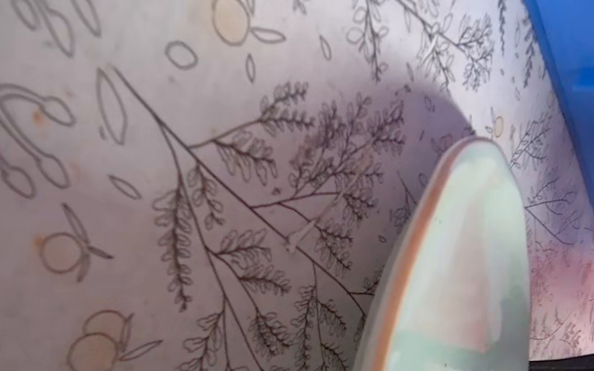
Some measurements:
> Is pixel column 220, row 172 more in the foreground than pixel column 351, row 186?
yes
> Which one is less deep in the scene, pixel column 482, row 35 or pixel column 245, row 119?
pixel column 245, row 119
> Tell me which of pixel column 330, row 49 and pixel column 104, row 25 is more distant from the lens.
pixel column 330, row 49
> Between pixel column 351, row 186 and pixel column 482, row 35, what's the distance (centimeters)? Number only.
8.3
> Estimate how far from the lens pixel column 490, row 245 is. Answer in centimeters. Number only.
17.7
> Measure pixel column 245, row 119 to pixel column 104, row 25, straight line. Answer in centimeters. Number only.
3.2
